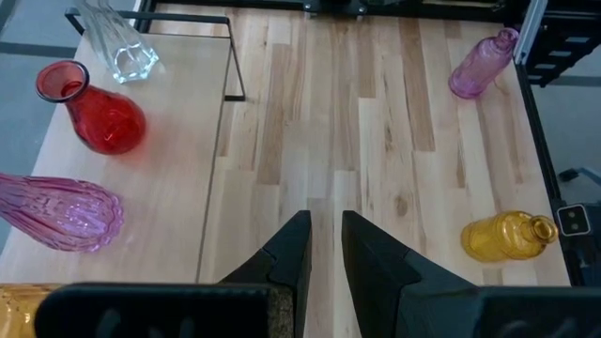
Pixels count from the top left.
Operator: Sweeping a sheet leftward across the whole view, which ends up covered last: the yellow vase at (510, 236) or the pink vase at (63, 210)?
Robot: The pink vase.
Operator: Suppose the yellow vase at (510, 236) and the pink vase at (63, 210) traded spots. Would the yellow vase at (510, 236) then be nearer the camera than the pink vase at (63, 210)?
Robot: Yes.
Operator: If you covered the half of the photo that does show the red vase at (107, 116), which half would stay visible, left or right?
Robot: Right.
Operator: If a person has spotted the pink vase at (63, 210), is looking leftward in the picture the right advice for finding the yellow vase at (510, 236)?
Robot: No.
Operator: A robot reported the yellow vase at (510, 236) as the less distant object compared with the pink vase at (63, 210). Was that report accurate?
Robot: No.
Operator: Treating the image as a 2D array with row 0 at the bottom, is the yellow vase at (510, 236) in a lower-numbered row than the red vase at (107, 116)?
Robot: Yes.
